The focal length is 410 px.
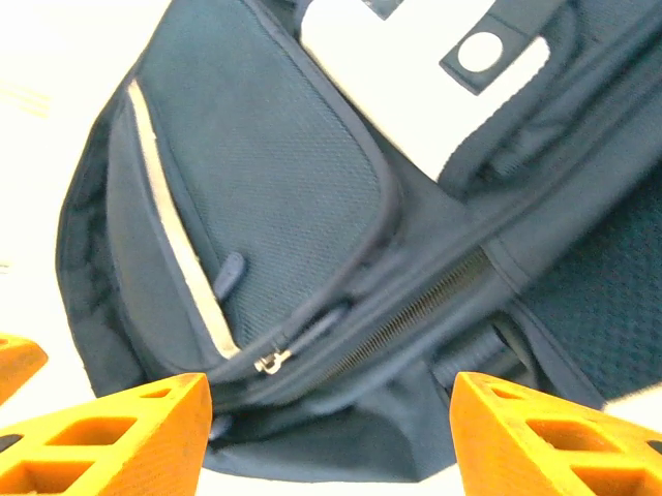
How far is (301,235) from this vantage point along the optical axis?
17.1 centimetres

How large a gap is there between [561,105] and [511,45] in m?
0.026

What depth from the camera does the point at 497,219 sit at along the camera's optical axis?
13.2cm

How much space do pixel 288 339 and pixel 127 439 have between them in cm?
10.1

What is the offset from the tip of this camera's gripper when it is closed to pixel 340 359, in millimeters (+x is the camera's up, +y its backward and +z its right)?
(-9, -66, 2)

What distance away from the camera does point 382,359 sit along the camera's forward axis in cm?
15.3

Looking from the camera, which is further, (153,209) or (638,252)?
(153,209)

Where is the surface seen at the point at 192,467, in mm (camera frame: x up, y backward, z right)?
(-47, -84, -30)

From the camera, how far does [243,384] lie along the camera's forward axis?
18.1 cm

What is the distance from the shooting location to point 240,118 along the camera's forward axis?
0.204m

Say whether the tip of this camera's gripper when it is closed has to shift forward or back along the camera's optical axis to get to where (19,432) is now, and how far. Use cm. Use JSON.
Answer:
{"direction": "back", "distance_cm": 2.8}

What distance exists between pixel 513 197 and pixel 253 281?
0.113m

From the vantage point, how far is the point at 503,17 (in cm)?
13.2

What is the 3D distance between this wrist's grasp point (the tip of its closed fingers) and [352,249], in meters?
0.070

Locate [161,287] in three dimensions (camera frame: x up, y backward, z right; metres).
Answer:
(-0.022, -0.214, -0.091)

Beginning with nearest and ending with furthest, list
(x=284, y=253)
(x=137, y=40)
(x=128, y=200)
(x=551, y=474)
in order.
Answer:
1. (x=551, y=474)
2. (x=284, y=253)
3. (x=128, y=200)
4. (x=137, y=40)

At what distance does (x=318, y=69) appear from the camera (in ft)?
0.575

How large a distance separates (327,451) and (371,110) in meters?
0.141

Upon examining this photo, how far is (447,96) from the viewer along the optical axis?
14.1cm

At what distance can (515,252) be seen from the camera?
0.416ft

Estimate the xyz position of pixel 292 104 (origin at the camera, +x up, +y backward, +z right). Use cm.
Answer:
(6.4, -18.3, -1.8)

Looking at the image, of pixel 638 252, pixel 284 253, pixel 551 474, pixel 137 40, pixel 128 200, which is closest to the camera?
pixel 551 474

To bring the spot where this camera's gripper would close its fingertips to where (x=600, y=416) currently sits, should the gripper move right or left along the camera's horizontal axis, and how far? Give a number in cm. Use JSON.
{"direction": "right", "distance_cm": 4.6}

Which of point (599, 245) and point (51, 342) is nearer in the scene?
point (599, 245)

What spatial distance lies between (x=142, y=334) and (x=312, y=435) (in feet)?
0.366

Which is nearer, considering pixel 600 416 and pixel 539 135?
pixel 600 416
